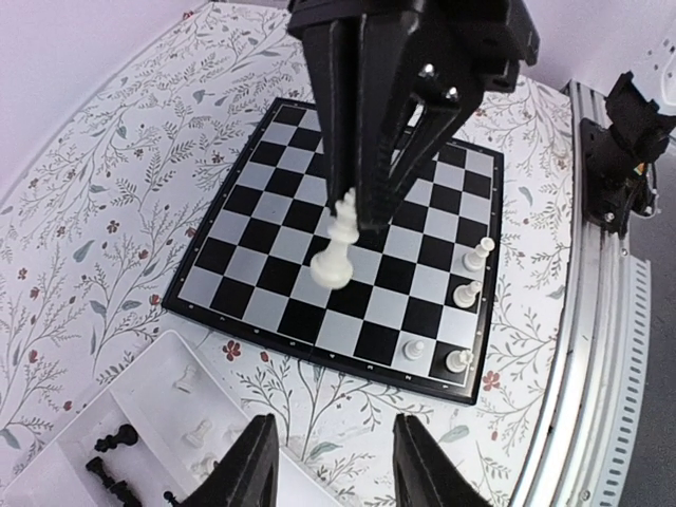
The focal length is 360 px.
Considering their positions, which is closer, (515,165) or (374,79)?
(374,79)

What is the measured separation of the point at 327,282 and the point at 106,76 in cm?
59.2

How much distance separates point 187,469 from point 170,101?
447 millimetres

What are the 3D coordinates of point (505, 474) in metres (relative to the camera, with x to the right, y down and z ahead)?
(0.146, 0.193, 0.243)

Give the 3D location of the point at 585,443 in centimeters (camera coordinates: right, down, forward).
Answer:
(23.5, 18.3, 24.8)

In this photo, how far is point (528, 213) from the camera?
0.361 meters

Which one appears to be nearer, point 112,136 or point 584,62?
point 112,136

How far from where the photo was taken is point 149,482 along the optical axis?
23.3cm

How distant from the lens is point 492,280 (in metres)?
0.309

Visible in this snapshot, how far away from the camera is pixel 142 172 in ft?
1.252

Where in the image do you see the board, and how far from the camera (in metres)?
(274,243), 0.322 metres

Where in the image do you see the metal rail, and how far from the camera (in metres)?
[602, 316], 0.305 metres

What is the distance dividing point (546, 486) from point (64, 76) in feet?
2.632

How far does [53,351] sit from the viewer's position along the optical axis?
11.10 inches

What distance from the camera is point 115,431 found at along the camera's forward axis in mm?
250

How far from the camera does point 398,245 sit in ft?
1.055

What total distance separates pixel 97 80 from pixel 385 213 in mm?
605

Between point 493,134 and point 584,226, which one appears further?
point 493,134

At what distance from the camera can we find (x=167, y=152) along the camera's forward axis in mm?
394
